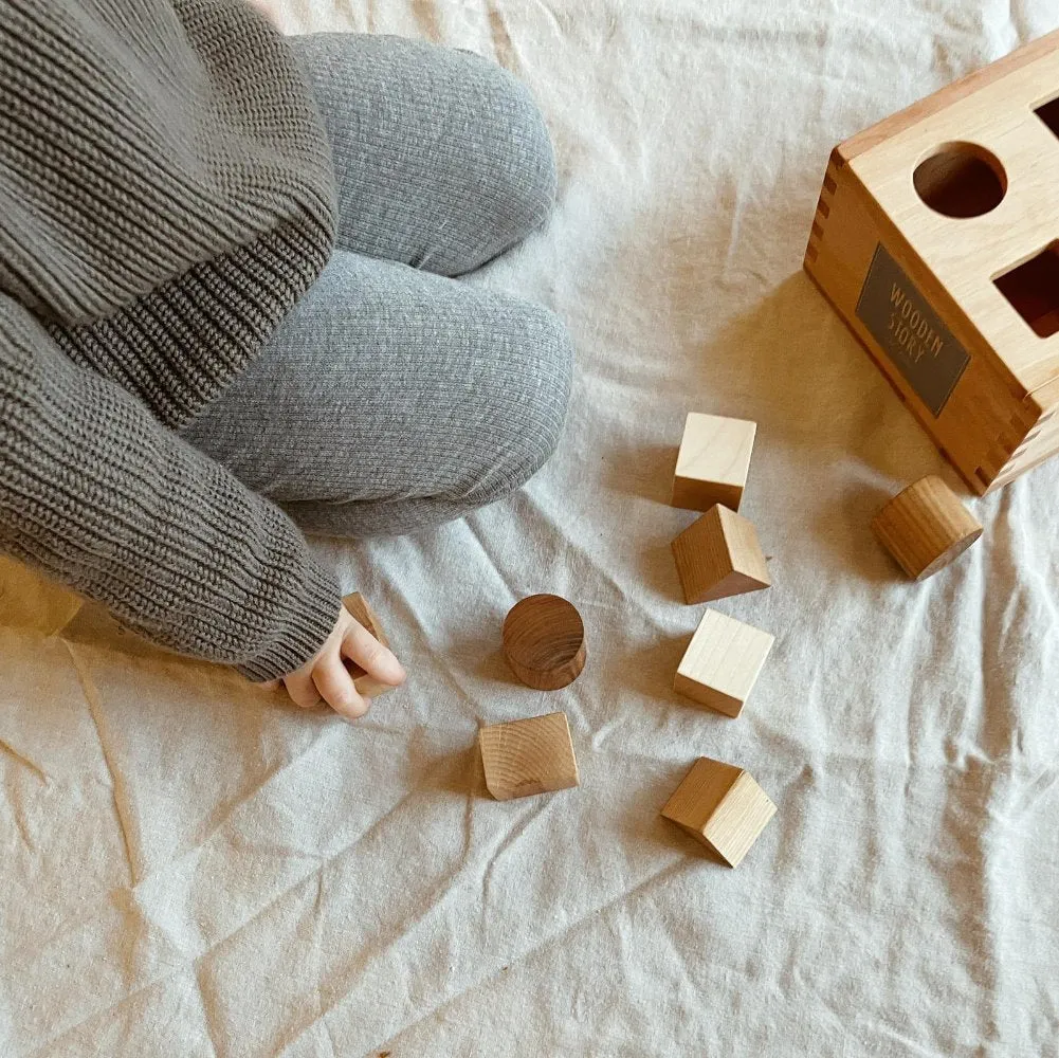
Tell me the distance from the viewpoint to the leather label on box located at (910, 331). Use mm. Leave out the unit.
833
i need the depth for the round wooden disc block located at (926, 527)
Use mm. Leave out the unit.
818
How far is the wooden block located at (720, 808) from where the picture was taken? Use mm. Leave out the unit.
782
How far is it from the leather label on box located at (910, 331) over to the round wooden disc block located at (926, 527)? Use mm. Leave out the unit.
101
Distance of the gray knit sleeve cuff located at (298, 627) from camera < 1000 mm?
yes
